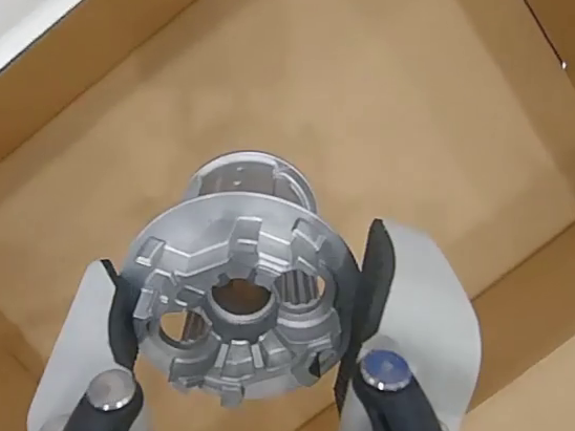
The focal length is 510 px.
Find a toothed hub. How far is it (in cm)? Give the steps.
Position in the image: (249, 279)
Endpoints: (183, 200), (299, 386)
Size in the image = √((299 − 183)² + (386 − 200)²) = 219 px
Real size ≈ 5.0 cm
Distance = focal length × real size / size in the image = 510 × 5.0 / 219 = 11.6 cm
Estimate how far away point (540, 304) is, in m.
0.231
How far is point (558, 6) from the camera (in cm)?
22.5
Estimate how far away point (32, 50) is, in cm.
17.5
